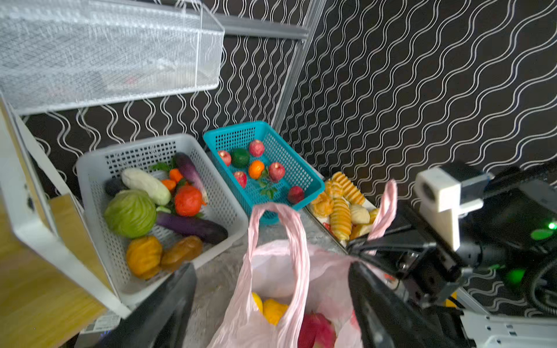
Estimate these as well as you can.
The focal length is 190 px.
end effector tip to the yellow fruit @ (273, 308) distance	15.0 inches
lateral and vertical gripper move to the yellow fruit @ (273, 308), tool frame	0.1 inches right and 13.5 inches down
